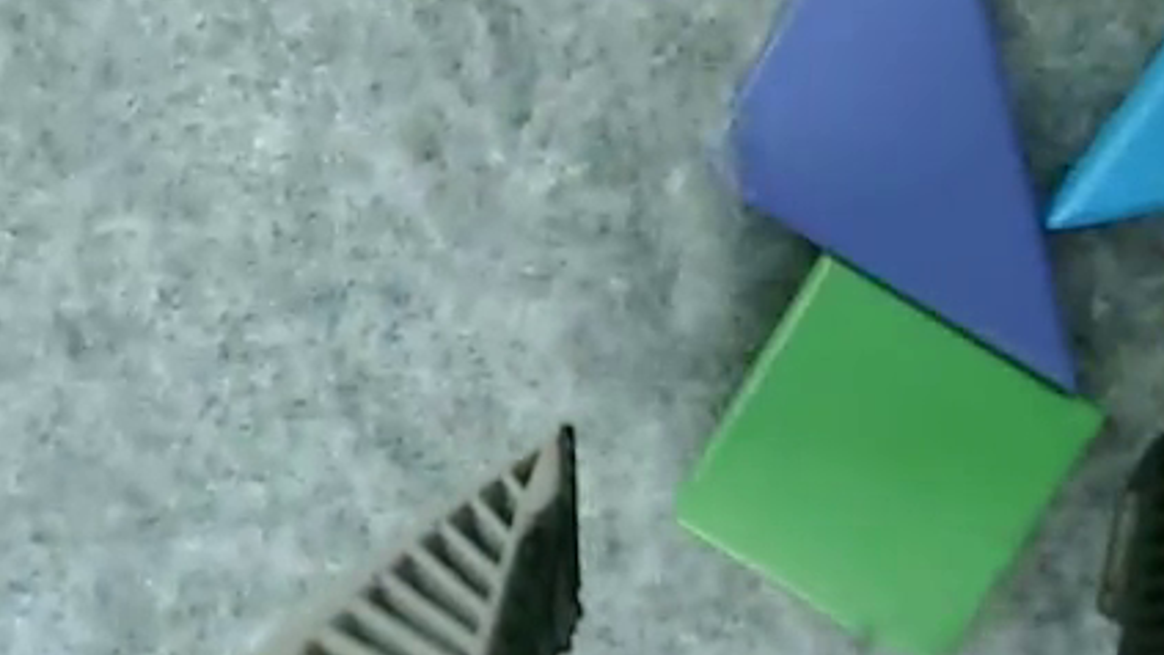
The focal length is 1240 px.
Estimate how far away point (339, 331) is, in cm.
15.1
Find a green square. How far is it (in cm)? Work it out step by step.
Pixel: (881, 463)
Opposite edges: (745, 378), (1019, 548)
Size in the image = sqrt((1019 - 745)^2 + (548 - 378)^2) = 322 px
Physical size ≈ 3.6 cm
Distance = focal length * physical size / size in the image = 1240 * 3.6 / 322 = 13.9 cm
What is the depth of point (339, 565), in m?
0.154
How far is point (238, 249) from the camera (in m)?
0.150
